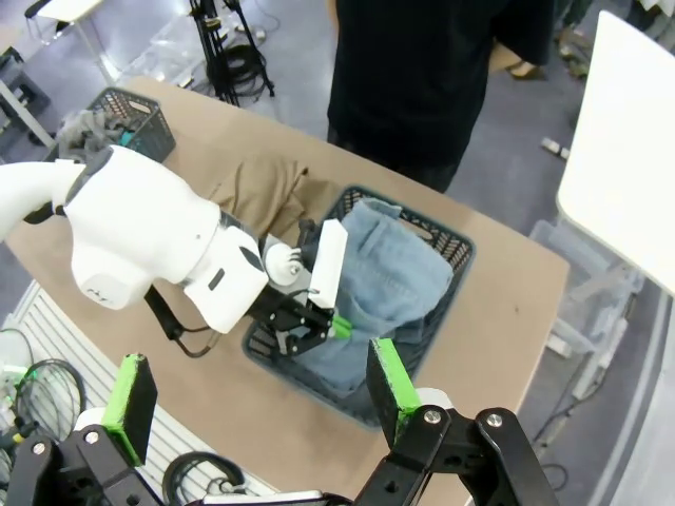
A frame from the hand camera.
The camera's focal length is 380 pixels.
Q1. Which has the lower depth value, pixel x=282, y=431 or pixel x=541, y=167?
A1. pixel x=282, y=431

Q2. If I'm looking through this camera, how far away is pixel x=211, y=363?
A2. about 66 centimeters

Q3. How far are pixel x=476, y=35 and pixel x=211, y=363 from each other?
A3. about 71 centimeters

Q4. What is the distance between the camera and pixel x=75, y=392?
A4. about 68 centimeters

Q5. Checking: how far is pixel x=476, y=35 from my camera right now?
A5. about 49 centimeters

